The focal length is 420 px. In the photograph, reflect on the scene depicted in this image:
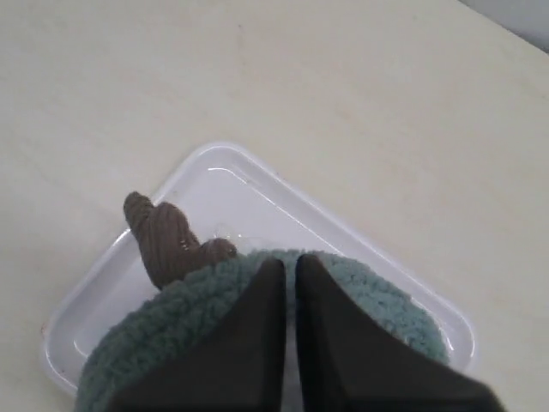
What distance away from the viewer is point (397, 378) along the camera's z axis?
0.058m

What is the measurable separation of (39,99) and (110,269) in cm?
13.7

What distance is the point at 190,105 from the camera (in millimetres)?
334

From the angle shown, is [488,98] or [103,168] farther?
[488,98]

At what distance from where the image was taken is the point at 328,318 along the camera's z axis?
0.082 metres

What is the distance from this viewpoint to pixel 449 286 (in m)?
0.332

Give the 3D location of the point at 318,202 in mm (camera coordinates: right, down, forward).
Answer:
(35, 9, 330)

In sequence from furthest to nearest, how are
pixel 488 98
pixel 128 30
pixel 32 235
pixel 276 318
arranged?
1. pixel 488 98
2. pixel 128 30
3. pixel 32 235
4. pixel 276 318

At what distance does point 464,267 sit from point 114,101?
0.303 metres

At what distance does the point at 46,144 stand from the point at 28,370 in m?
0.151

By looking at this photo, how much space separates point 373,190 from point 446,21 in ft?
0.617

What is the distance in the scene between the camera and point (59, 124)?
0.312 metres

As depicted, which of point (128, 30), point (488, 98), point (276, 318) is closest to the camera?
point (276, 318)

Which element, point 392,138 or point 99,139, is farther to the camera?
point 392,138

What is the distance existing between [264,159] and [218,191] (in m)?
0.045

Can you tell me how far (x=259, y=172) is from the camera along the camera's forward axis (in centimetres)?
32.9

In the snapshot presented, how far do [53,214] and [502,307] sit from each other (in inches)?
13.54

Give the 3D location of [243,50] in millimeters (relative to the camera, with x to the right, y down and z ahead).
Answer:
(-25, -117, 355)

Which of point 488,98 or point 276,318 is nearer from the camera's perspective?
point 276,318

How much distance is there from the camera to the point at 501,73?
0.398 m

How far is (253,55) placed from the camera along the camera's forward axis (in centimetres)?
35.5

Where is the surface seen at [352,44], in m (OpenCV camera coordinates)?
(0.070, -0.129, 0.376)

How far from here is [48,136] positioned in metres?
0.308
